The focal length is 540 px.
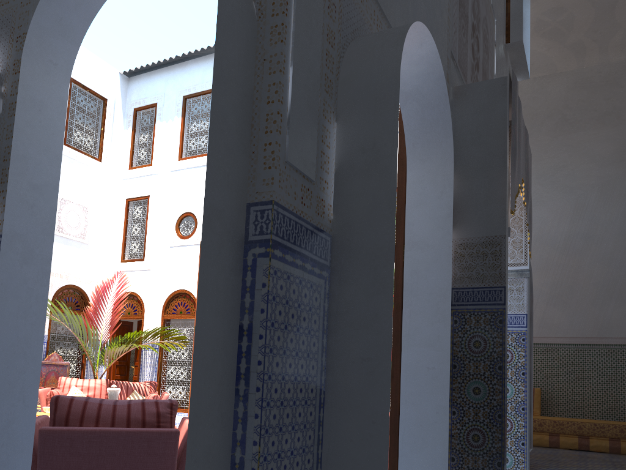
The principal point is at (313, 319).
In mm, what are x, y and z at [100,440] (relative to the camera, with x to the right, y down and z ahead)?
(-923, 524, 2326)

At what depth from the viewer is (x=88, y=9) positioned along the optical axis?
4.97ft

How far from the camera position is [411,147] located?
2057 mm

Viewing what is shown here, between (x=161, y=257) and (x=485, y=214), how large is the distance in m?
5.70

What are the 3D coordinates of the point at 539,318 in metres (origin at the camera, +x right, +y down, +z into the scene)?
(3.11, -0.02, 7.35)

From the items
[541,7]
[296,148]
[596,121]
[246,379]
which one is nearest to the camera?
[246,379]

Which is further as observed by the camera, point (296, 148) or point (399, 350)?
point (399, 350)

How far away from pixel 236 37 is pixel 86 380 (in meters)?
5.74

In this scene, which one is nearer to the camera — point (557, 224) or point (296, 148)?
point (296, 148)

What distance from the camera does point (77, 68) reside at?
745cm

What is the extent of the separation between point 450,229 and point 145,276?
251 inches

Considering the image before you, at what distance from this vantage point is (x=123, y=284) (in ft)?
22.5

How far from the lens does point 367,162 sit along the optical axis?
1433 mm

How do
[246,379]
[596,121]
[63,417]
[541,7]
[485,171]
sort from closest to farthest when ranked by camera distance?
1. [246,379]
2. [63,417]
3. [485,171]
4. [541,7]
5. [596,121]

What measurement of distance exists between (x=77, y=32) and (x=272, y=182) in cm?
85

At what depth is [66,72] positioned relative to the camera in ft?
5.07

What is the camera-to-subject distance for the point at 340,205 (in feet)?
4.77

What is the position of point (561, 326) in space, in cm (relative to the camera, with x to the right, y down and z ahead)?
(335, 9, 722)

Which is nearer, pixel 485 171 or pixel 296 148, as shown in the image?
pixel 296 148

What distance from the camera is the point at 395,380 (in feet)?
7.40

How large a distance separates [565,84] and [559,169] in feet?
4.08

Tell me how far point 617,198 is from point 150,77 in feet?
22.5

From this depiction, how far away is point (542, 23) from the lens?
661 centimetres
